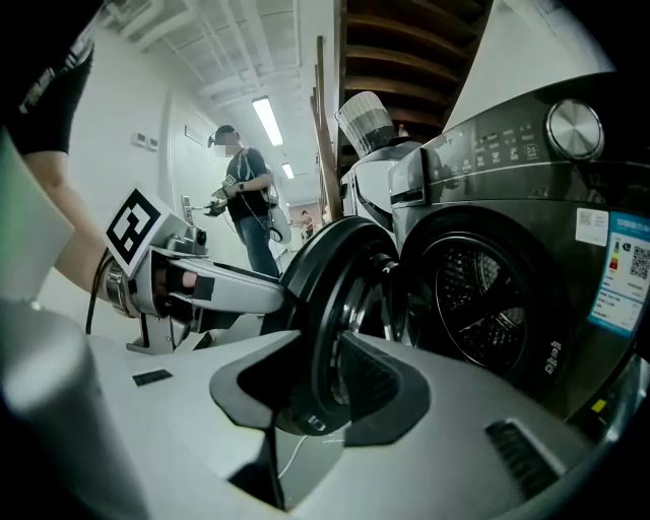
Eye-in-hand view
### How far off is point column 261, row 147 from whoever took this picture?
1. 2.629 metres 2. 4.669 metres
1. 2.629 metres

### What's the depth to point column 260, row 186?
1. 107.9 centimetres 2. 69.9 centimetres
1. 107.9 centimetres

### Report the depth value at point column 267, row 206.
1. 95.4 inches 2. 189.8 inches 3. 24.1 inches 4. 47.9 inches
4. 47.9 inches

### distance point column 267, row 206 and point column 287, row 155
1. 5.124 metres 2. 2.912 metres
2. 2.912 metres

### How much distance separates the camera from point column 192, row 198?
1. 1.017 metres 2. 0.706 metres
1. 1.017 metres

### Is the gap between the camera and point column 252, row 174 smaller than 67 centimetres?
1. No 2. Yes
1. No

